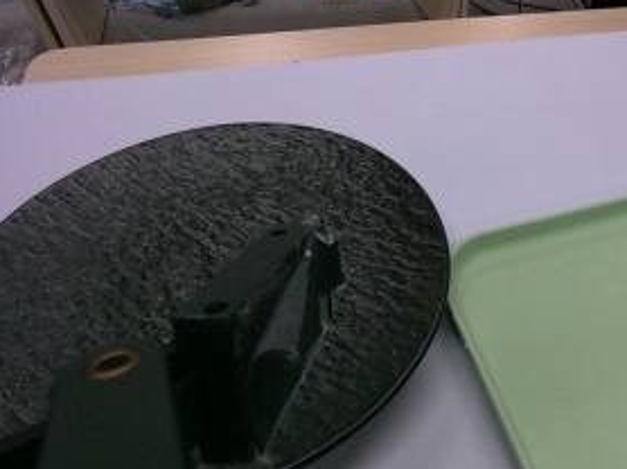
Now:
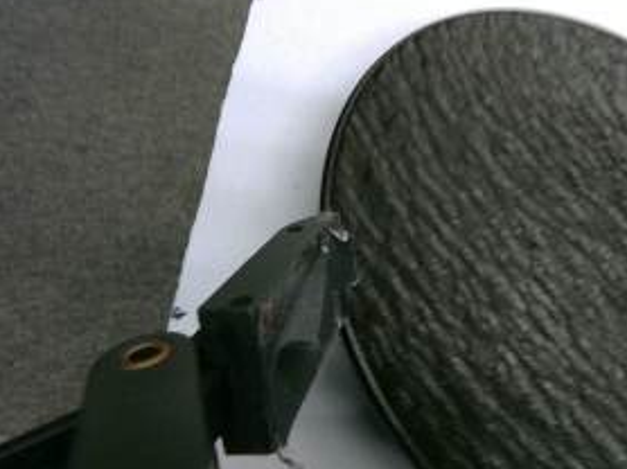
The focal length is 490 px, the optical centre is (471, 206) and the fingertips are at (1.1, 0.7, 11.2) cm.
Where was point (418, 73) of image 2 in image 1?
[44, 218]
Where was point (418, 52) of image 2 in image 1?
[44, 203]
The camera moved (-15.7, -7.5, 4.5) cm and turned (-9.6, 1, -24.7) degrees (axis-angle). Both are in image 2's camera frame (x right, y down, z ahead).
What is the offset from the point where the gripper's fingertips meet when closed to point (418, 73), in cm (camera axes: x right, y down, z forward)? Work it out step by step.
In image 1: (44, 218)
Lens distortion: small
With the camera's turn undone = (44, 218) rotated by (9.6, -1, 24.7) degrees = (65, -56)
Disparity in x = 65 − 418 = -353 px
Pixels from centre = 65 − 471 = -406 px
Depth = (focal length × move right − pixels from centre × move ahead) ÷ disparity = (490 × (-15.7) − (-406) × 4.5) ÷ (-353) = (-7693 − (-1827)) ÷ (-353) = -5866 ÷ (-353) = 16.6 cm
Right of the camera = (x − centre x) × depth ÷ focal length = (418 − 471) × 16.6 ÷ 490 = -1.8 cm
Down from the camera = (y − centre y) × depth ÷ focal length = (73 − 206) × 16.6 ÷ 490 = -4.5 cm
Offset = (right, down, depth) − fingertips = (-1.8, -4.5, 16.6) − (1.1, 0.7, 11.2) = (-2.9, -5.2, 5.4) cm
Between the fingers? no
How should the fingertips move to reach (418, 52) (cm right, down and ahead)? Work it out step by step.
In image 1: (44, 203)
Lens distortion: small
With the camera's turn undone = (44, 203) rotated by (9.6, -1, 24.7) degrees = (69, -71)
Disparity in x = 69 − 418 = -349 px
Pixels from centre = 69 − 471 = -402 px
Depth = (focal length × move right − pixels from centre × move ahead) ÷ disparity = (490 × (-15.7) − (-402) × 4.5) ÷ (-349) = (-7693 − (-1809)) ÷ (-349) = -5884 ÷ (-349) = 16.9 cm
Right of the camera = (x − centre x) × depth ÷ focal length = (418 − 471) × 16.9 ÷ 490 = -1.8 cm
Down from the camera = (y − centre y) × depth ÷ focal length = (52 − 206) × 16.9 ÷ 490 = -5.3 cm
Offset = (right, down, depth) − fingertips = (-1.8, -5.3, 16.9) − (1.1, 0.7, 11.2) = (-2.9, -6.0, 5.7) cm
Between the fingers? no
